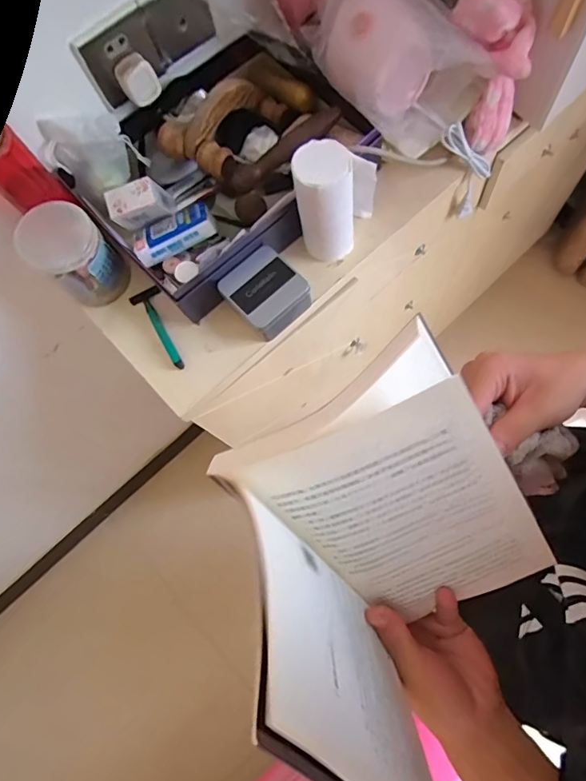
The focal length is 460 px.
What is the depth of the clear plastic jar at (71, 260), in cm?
57.5
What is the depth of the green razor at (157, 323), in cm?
58.9
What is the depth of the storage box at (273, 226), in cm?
59.8
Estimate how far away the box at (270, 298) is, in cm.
57.4
